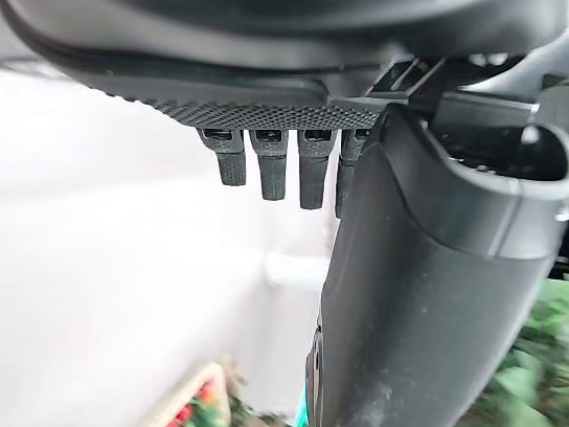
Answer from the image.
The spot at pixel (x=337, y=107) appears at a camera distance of 7.9 cm.
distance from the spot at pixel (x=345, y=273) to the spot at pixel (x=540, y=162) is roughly 4.2 cm
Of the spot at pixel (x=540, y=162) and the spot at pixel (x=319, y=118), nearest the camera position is the spot at pixel (x=540, y=162).
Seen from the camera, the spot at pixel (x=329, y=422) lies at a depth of 8.1 cm.
